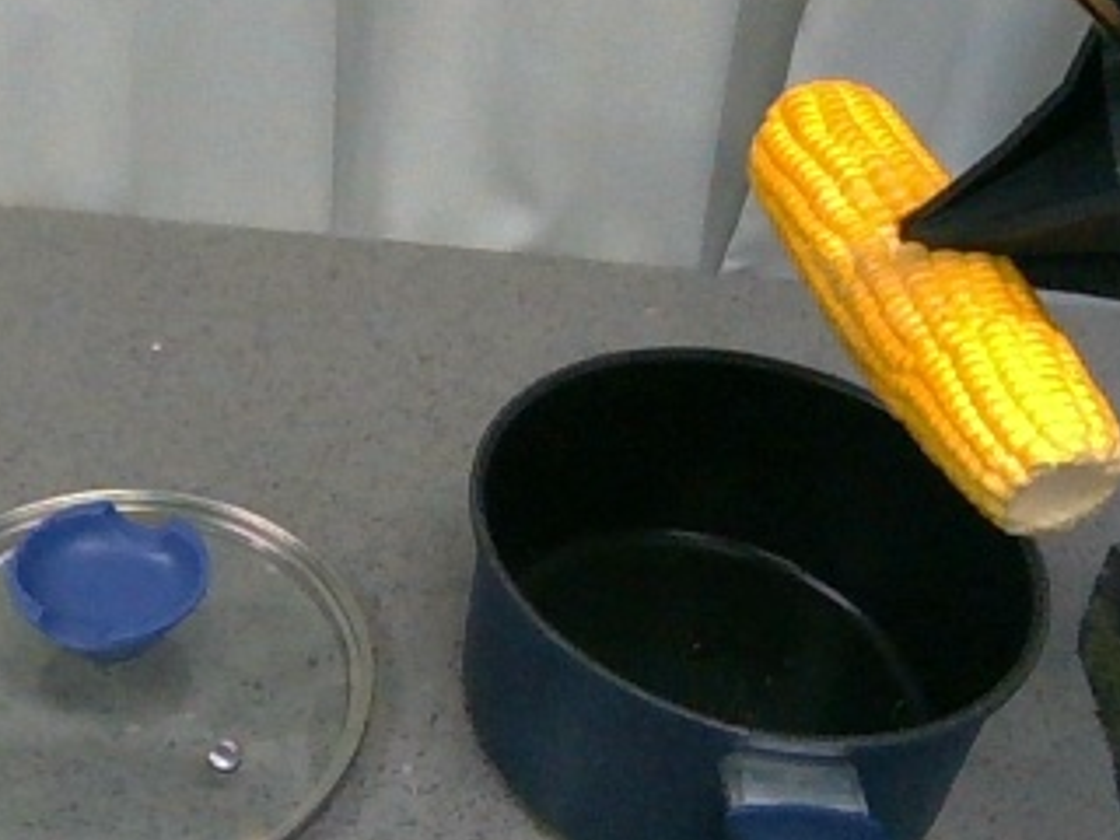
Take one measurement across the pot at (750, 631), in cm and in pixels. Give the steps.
Real size ≈ 14.1 cm
Edges: (473, 720), (961, 763)
Size in pixels = √((961 − 473)² + (763 − 720)²) = 490 px
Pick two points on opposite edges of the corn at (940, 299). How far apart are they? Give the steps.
Real size ≈ 4.2 cm
Edges: (858, 359), (1000, 257)
Size in pixels = √((1000 − 858)² + (359 − 257)²) = 175 px
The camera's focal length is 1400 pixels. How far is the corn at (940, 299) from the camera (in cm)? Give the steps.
Depth = focal length × real size ÷ size in pixels = 1400 × 4.2 ÷ 175 = 33.6 cm
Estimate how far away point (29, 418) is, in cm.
57.9
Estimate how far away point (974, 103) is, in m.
0.654
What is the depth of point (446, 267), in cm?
69.6
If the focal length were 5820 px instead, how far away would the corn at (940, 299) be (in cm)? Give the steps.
Depth = focal length × real size ÷ size in pixels = 5820 × 4.2 ÷ 175 = 139.7 cm
